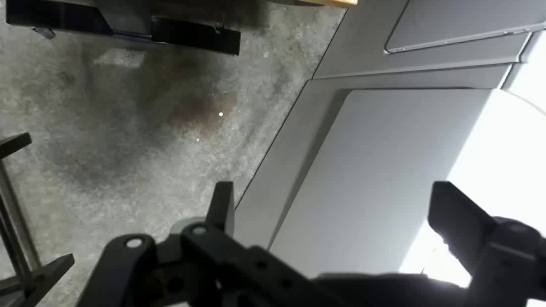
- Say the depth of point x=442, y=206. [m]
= 0.15
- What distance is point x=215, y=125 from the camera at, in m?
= 1.28
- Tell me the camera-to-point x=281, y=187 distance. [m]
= 1.10
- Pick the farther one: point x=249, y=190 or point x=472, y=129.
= point x=249, y=190
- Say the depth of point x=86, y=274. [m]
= 1.21
